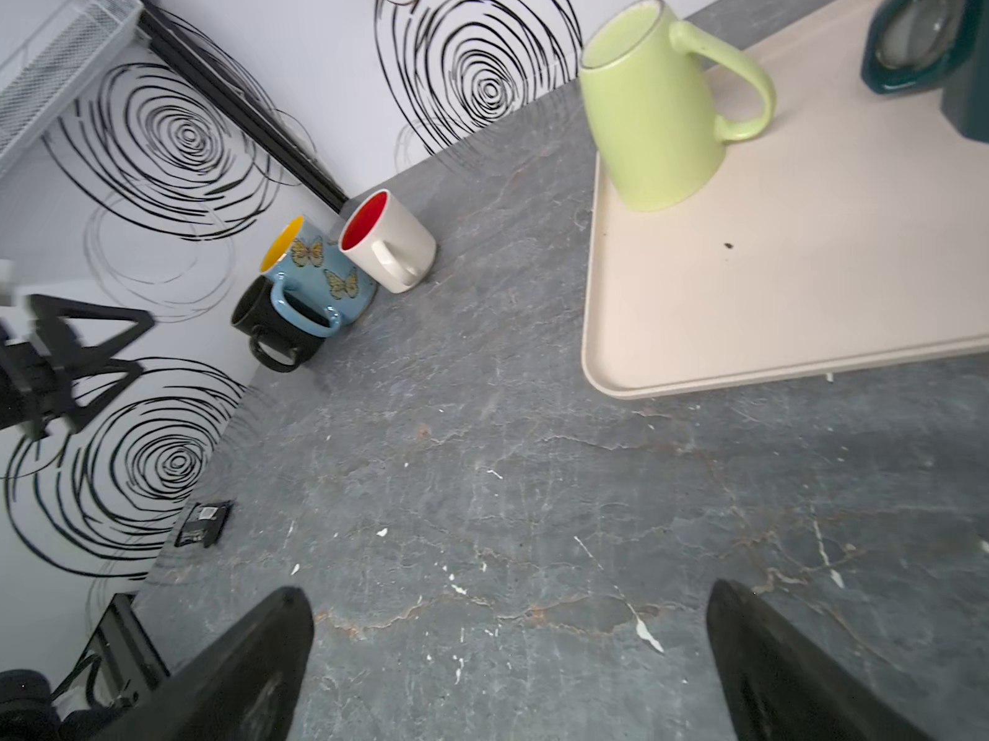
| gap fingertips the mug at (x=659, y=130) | 285mm |
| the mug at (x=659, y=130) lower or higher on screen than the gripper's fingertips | higher |
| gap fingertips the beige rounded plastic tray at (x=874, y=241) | 256mm |
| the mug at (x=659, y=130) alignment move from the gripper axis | right by 97mm, up by 96mm |
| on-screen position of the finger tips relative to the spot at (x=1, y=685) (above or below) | above |
